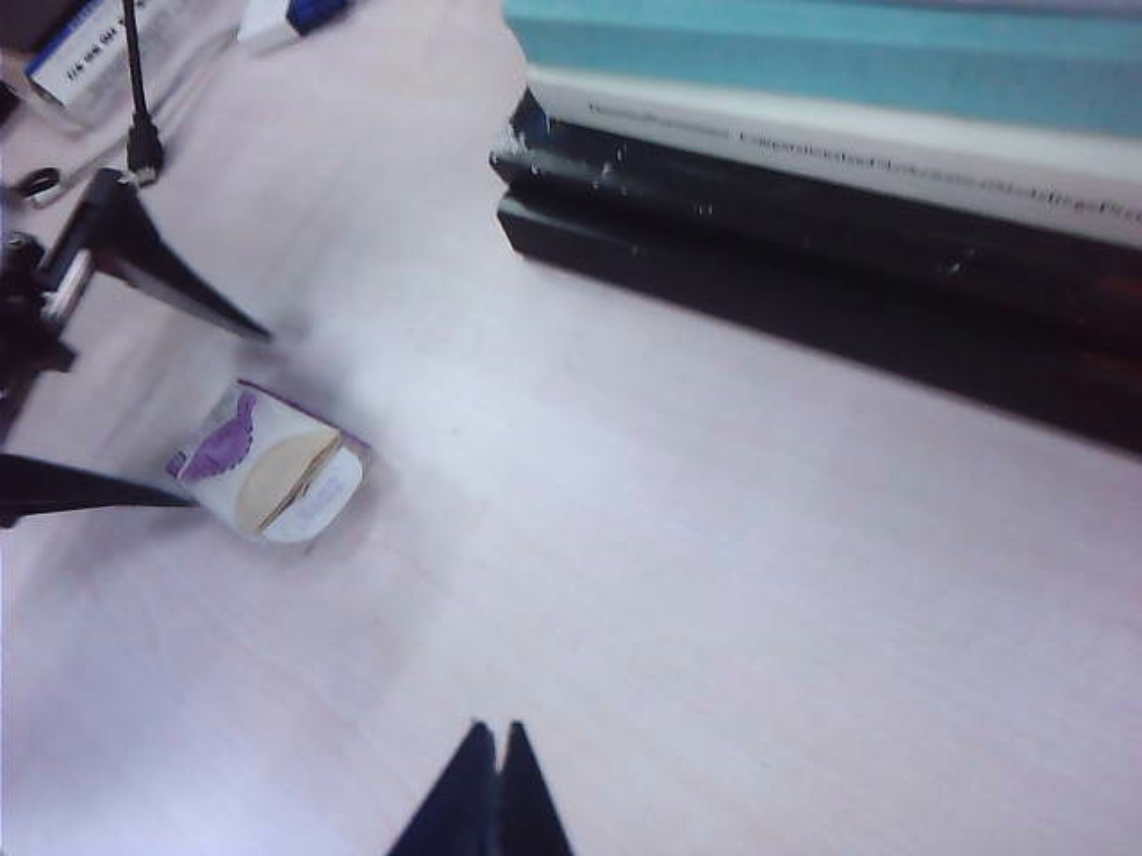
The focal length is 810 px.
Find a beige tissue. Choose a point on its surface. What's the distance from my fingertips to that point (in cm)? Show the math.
Where the fingertips would meet: at (505, 741), depth ≈ 9.6 cm
Beige tissue: at (297, 478), depth ≈ 31.8 cm
Forward = object depth - fingertip depth = 31.8 - 9.6 = 22.2 cm
Right of the fingertips ≈ -10.2 cm
Down from the fingertips ≈ -1.6 cm
Straight-line distance = sqrt(forward^2 + right^2 + down^2) = sqrt(22.2^2 + (-10.2)^2 + (-1.6)^2) = 24.5 cm
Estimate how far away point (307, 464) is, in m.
0.32
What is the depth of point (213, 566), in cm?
35.0
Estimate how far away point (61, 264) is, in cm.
33.3
